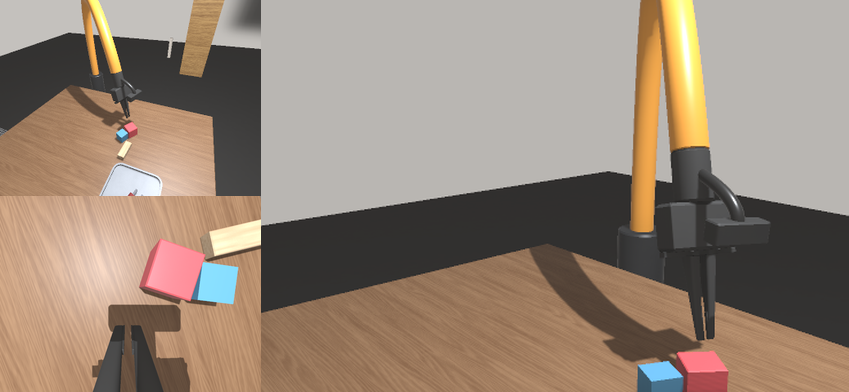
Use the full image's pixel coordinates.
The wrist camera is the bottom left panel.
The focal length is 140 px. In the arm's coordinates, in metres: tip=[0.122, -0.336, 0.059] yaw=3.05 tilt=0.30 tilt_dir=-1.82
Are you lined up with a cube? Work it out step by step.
Cube: at (216, 283)
Going straight down, the gripper lands at: (126, 318)
Gap right in the picture ≈ 0.078 m
Gap up in the picture ≈ 0.036 m
Picture right, in the arm's axes = (cos(yaw), sin(yaw)) = (cos(3.05), sin(3.05)) = (-0.996, 0.091)
Picture up, in the arm's axes = (-sin(yaw), cos(yaw)) = (-0.091, -0.996)
Move = gap right × picture right + gap up × picture up = 0.078 × (-0.996, 0.091) + 0.036 × (-0.091, -0.996) = (-0.081, -0.029) m
Target = tip + move = (0.122, -0.336) + (-0.081, -0.029) = (0.041, -0.365) m
Length of the move = √((-0.081)² + (-0.029)²) = 0.086 m
Lined up (within 0.02 m)? 0.086 ≥ 0.02, so no
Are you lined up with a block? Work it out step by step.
Block: at (172, 270)
Going straight down, the gripper lands at: (126, 318)
Gap right in the picture ≈ 0.036 m
Gap up in the picture ≈ 0.046 m
Picture right, in the arm's axes = (cos(yaw), sin(yaw)) = (cos(3.05), sin(3.05)) = (-0.996, 0.091)
Picture up, in the arm's axes = (-sin(yaw), cos(yaw)) = (-0.091, -0.996)
Move = gap right × picture right + gap up × picture up = 0.036 × (-0.996, 0.091) + 0.046 × (-0.091, -0.996) = (-0.040, -0.043) m
Target = tip + move = (0.122, -0.336) + (-0.040, -0.043) = (0.082, -0.379) m
Length of the move = √((-0.040)² + (-0.043)²) = 0.059 m
Lined up (within 0.02 m)? 0.059 ≥ 0.02, so no
